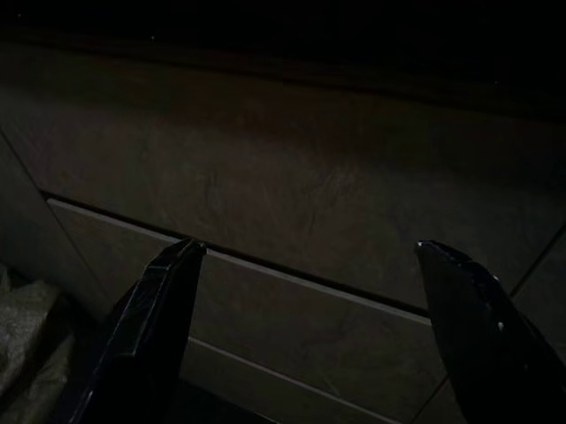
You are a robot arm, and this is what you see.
Which of the point at <383, 275> and the point at <3, 308> is at the greater distance from the camera?
=> point at <3, 308>
In the actual world, the point at <251, 64> is how far from the point at <42, 166> in inches? Number only.
=> 12.1
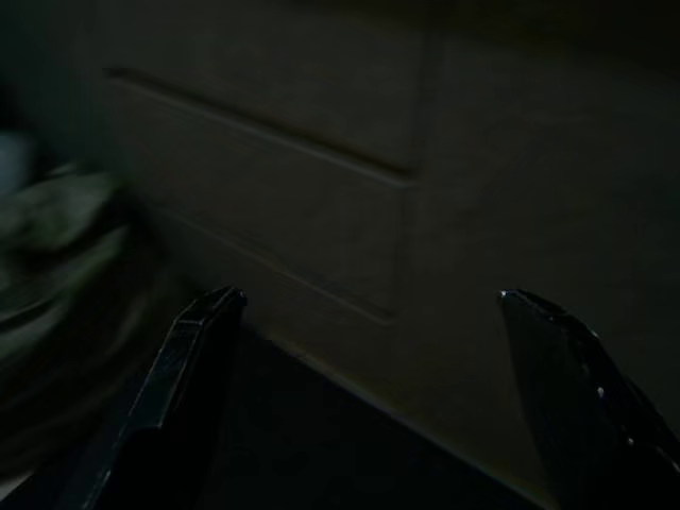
Which of the point at <448, 214> and the point at <215, 116> is at the greater distance from the camera?
=> point at <215, 116>
In the actual world, the point at <448, 214> is how far from the point at <215, 116> in inches? Number only.
=> 12.5
